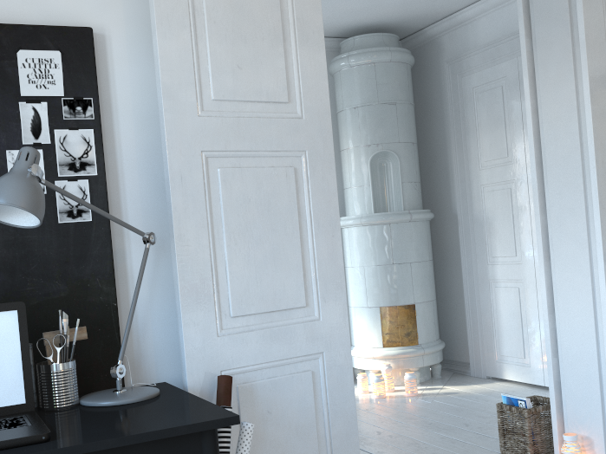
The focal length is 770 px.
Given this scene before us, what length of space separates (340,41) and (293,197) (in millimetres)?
3928

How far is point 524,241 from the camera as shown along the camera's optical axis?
216 inches

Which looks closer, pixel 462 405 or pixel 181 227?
pixel 181 227

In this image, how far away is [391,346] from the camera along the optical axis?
19.2ft

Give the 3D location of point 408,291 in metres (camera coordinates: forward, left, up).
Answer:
(5.86, -0.80, -0.49)

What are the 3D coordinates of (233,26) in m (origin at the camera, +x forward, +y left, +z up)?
(2.60, 0.23, 0.67)

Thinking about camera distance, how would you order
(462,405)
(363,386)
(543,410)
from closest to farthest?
(543,410) < (462,405) < (363,386)

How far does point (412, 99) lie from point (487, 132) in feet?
2.30

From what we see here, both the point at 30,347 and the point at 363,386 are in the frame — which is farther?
the point at 363,386

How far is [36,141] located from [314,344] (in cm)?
115

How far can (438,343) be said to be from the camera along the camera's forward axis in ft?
19.7

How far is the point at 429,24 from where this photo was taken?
6.20 metres

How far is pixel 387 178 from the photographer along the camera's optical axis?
6.03 m

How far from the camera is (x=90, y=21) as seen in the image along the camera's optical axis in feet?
8.27

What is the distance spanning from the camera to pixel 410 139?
6.03 metres

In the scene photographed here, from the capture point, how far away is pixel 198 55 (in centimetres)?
252

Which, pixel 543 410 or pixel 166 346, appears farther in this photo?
pixel 543 410

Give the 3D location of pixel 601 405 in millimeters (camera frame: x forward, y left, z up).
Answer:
(3420, -1324, -792)

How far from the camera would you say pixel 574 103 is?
3459 mm

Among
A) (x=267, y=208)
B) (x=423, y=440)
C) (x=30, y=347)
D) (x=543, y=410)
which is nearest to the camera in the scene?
(x=30, y=347)

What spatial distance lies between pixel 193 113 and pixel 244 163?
0.79 feet

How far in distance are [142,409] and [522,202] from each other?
4.03 metres

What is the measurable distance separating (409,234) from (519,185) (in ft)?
2.93
